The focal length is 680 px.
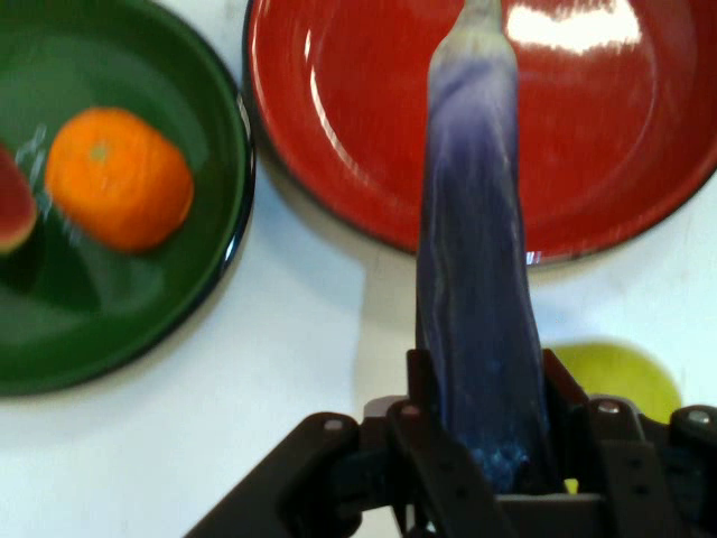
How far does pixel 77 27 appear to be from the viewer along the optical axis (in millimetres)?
363

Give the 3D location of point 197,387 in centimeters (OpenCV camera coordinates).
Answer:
(-7.8, 5.8, 32.9)

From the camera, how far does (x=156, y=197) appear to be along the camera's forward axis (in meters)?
0.315

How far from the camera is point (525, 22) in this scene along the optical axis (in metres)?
0.363

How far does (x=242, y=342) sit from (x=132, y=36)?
0.560 ft

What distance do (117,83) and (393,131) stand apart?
149mm

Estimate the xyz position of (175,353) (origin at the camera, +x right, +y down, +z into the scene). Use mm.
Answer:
(-90, 42, 334)

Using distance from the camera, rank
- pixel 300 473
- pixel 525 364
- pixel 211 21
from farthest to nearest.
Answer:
pixel 211 21, pixel 525 364, pixel 300 473

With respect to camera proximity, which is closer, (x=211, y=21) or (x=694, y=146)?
(x=694, y=146)

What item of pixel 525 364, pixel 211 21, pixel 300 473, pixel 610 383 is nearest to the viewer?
pixel 300 473

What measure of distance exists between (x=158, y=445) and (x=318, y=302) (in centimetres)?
10.1

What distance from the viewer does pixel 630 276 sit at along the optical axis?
33.2 cm

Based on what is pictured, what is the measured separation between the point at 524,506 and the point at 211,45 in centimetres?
29.7

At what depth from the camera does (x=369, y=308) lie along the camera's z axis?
334 millimetres

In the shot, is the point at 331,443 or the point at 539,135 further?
the point at 539,135

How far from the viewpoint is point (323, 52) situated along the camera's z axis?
36.3cm

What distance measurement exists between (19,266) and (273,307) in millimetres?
131

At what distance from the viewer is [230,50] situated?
0.371 meters

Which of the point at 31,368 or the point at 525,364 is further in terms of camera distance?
the point at 31,368

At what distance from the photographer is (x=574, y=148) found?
345 millimetres

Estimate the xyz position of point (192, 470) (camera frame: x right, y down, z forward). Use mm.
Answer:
(-78, 95, 319)

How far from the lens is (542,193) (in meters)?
0.340

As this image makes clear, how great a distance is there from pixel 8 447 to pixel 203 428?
0.310 feet
